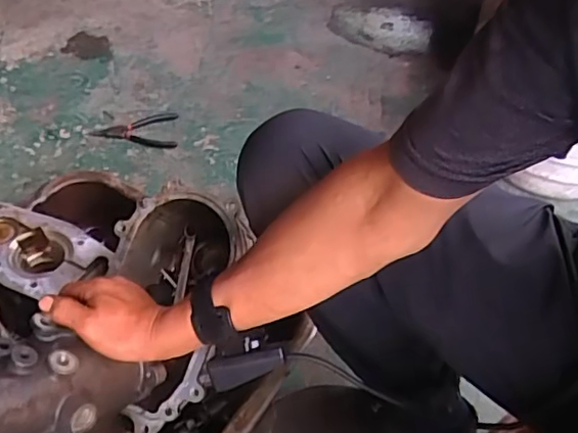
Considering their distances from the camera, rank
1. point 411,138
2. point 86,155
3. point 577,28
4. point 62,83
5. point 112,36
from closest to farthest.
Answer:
1. point 577,28
2. point 411,138
3. point 86,155
4. point 62,83
5. point 112,36

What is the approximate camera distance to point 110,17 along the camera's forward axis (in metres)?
1.33

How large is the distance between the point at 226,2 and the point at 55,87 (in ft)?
1.69

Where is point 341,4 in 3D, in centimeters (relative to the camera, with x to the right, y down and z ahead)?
(13.6, -55.4, 151.7)

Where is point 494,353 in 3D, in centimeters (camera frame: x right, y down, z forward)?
(16.5, 11.0, 47.0)

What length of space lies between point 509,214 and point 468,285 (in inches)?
3.02

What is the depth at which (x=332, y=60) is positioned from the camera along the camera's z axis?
130.7 centimetres

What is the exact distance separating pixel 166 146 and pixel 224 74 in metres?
0.27

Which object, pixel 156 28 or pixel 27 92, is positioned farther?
pixel 156 28

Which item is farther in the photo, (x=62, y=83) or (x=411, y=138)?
(x=62, y=83)

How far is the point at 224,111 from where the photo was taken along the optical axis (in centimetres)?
114.1

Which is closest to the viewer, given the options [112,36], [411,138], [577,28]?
[577,28]

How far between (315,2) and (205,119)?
583 millimetres

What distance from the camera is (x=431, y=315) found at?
47.2cm

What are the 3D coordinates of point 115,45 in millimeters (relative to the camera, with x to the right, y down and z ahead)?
(-380, -374, 1254)

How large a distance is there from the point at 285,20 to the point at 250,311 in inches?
43.05

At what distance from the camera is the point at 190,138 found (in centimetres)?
107.8

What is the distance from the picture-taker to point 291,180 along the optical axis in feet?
1.60

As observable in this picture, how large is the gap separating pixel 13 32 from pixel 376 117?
0.80 metres

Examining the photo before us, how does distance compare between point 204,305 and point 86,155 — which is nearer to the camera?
point 204,305

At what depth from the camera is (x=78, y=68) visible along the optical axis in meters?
1.19

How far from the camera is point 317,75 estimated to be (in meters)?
1.26

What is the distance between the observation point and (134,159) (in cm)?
102.2
